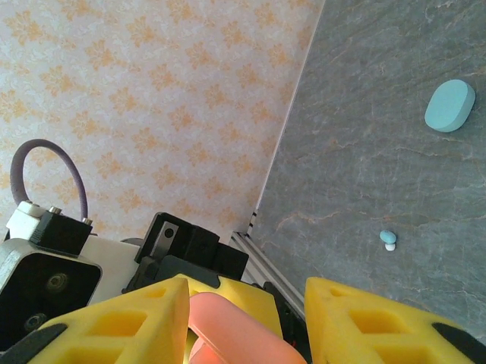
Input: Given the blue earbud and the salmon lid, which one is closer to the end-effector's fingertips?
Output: salmon lid
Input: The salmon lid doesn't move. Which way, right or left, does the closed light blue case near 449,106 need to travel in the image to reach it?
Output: left
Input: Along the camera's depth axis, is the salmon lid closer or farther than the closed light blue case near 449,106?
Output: closer
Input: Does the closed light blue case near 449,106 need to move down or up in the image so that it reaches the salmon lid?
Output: down
